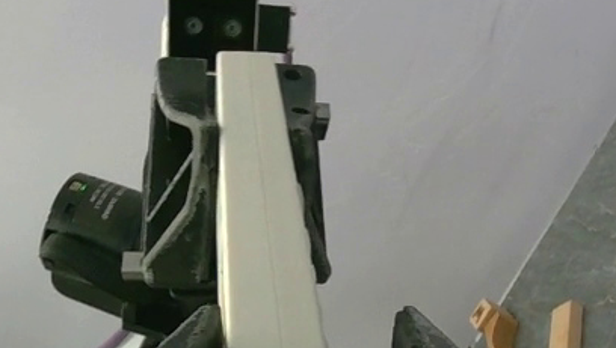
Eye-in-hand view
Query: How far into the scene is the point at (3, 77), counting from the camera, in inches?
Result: 28.8 inches
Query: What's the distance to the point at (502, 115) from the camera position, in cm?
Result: 75.9 centimeters
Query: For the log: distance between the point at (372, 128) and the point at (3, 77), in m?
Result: 0.410 meters
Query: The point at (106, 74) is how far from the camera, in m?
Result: 0.734 meters
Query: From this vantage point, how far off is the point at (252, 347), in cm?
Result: 12.1 centimeters
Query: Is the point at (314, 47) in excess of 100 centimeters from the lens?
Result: No
